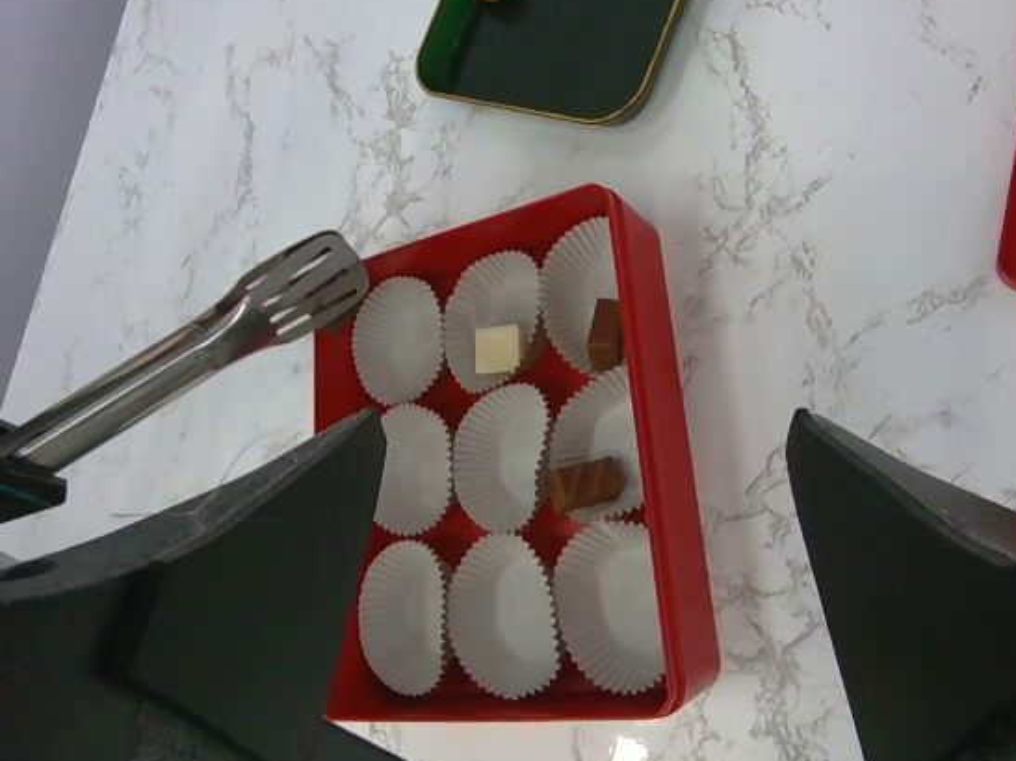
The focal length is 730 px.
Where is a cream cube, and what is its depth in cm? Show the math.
Pixel: (502, 342)
Edge pixels: (500, 327), (500, 374)
Apparent span = 374 − 327 = 47 px
Actual span ≈ 2.7 cm
Distance = focal length × actual span / apparent span = 730 × 2.7 / 47 = 41.9 cm
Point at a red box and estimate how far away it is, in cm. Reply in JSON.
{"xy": [435, 258], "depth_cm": 42.9}
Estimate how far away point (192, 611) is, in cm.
7.9
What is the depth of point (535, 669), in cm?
36.1
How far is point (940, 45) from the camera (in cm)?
36.5
